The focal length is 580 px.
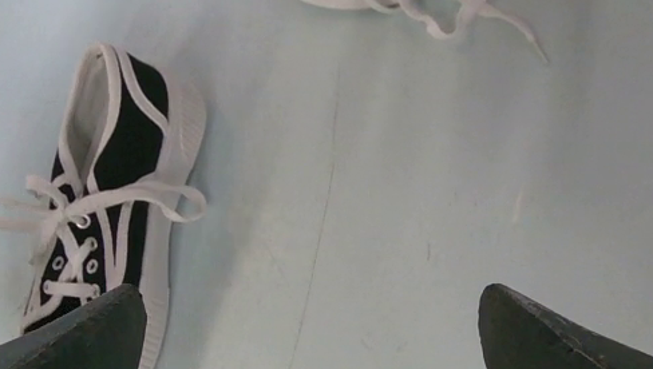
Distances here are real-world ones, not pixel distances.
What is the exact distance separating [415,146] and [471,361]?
0.439 feet

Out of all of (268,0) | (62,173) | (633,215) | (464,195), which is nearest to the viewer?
(633,215)

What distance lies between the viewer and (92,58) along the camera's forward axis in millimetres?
368

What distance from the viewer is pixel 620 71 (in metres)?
0.337

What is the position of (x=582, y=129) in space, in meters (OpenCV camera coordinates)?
(0.144, -0.031, 0.329)

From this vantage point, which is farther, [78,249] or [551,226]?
[78,249]

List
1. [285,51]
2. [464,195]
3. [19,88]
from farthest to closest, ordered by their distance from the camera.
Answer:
[19,88]
[285,51]
[464,195]

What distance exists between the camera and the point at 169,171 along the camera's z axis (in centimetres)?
37.4

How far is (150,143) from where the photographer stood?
36.1 centimetres

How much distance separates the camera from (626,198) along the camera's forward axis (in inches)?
11.96

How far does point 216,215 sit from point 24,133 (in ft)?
0.723

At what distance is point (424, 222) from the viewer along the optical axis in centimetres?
33.4

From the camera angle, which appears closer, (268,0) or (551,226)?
(551,226)

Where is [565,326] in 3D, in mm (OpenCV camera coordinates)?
(45, 27, 108)

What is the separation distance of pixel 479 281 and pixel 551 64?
0.141 metres

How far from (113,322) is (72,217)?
0.766ft

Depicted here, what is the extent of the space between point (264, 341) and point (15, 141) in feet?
1.001

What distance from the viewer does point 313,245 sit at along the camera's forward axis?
13.80 inches

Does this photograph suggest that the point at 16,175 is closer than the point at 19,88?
Yes

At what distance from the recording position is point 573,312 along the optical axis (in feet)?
0.941

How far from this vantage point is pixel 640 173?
307 mm

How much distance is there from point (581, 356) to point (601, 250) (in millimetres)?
226

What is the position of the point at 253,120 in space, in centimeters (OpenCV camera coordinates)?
(-5.2, -4.4, 41.0)
